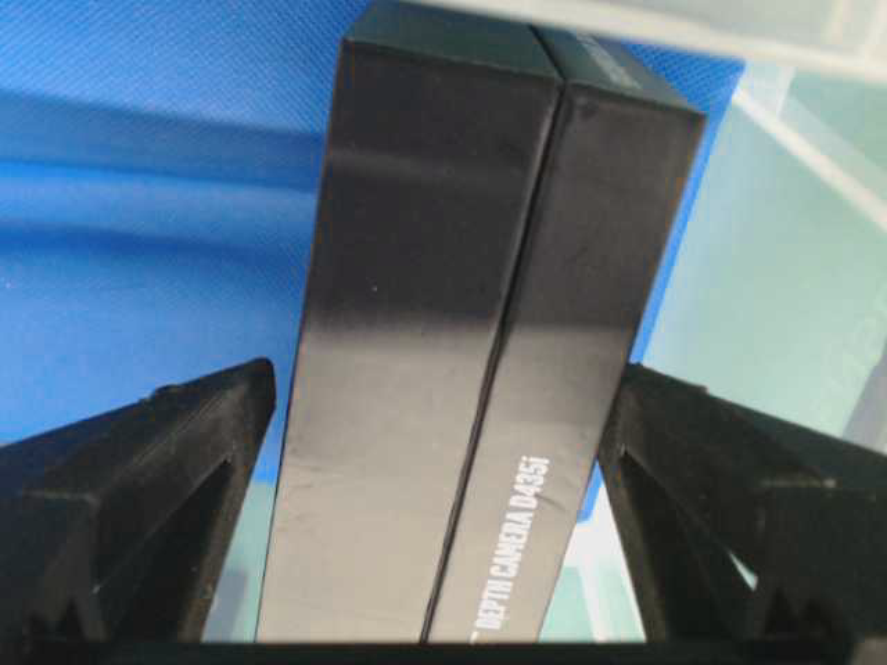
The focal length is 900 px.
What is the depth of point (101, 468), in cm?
10.2
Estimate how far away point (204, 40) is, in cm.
21.0
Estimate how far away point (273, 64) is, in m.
0.211
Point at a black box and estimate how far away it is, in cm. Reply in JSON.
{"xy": [445, 104], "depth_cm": 12.2}
